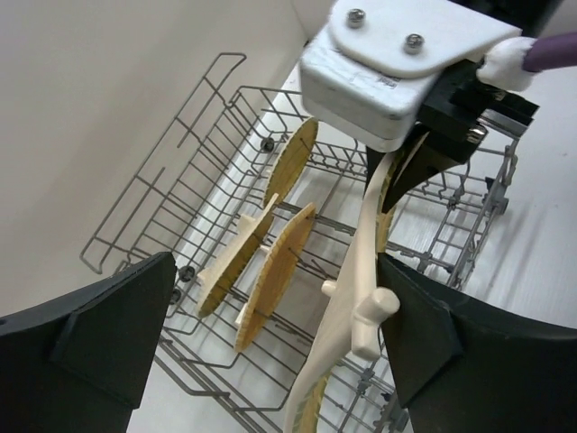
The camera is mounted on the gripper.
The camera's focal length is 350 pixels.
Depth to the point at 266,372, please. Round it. The point at 266,372 sits about 57 cm away.
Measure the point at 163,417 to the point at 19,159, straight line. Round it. 48 cm
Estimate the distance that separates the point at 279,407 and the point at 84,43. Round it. Somewhere around 64 cm.
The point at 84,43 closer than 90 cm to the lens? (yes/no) yes
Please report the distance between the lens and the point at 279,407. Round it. Its depth is about 53 cm.
